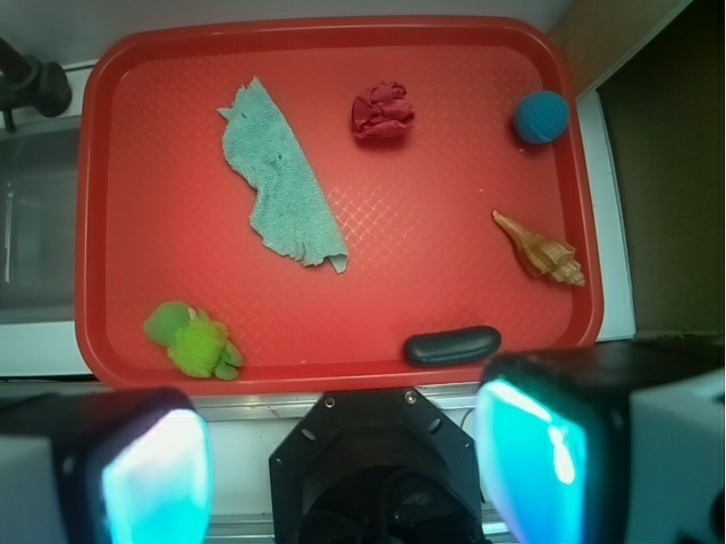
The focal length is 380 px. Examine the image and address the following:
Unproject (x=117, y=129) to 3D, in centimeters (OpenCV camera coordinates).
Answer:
(-19.8, -12.9, 31.3)

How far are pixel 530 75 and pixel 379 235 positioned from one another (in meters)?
0.207

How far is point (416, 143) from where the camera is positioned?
1.057 ft

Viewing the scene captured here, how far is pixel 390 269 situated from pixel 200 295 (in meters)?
0.157

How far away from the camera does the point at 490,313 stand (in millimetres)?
309

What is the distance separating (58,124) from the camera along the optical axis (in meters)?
0.322

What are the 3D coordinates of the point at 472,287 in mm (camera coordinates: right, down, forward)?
(106, 8, 311)

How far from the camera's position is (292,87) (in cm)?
32.2

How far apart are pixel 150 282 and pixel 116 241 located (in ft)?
0.151

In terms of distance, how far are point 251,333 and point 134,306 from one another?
0.321 feet

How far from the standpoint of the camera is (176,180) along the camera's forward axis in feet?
1.019

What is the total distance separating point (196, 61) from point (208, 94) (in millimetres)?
35

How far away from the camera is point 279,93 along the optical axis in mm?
321

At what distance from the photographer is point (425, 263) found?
312 mm

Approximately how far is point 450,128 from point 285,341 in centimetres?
23.1

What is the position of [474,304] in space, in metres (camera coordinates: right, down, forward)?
(0.108, 0.022, 0.309)

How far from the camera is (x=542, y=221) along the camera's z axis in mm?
319

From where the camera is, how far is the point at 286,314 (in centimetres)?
30.3
